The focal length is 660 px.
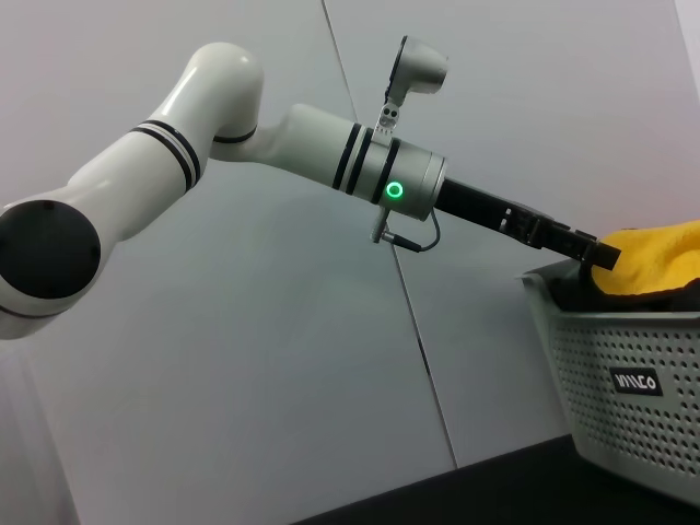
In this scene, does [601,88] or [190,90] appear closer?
[190,90]

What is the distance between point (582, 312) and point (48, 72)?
1.798 feet

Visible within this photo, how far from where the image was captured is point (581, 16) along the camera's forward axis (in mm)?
735

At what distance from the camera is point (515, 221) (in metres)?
0.528

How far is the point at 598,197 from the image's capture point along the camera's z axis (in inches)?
28.81

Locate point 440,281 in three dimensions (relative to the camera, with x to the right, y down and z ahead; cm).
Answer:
(8.7, 1.9, 69.6)

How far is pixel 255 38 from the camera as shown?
2.197 ft

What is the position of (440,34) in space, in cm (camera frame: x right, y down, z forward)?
(8.7, -24.3, 70.4)

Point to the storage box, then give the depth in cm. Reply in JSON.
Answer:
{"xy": [623, 372], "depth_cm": 55.9}

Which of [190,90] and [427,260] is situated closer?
[190,90]

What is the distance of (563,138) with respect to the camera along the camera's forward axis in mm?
726

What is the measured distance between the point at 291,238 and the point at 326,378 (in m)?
0.147

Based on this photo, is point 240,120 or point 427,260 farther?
point 427,260

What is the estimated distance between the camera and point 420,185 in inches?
19.55

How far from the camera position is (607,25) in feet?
2.430

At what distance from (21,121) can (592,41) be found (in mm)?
596

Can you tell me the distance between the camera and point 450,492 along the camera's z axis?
2.177 ft

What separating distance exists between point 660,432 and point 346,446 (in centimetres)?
29.4
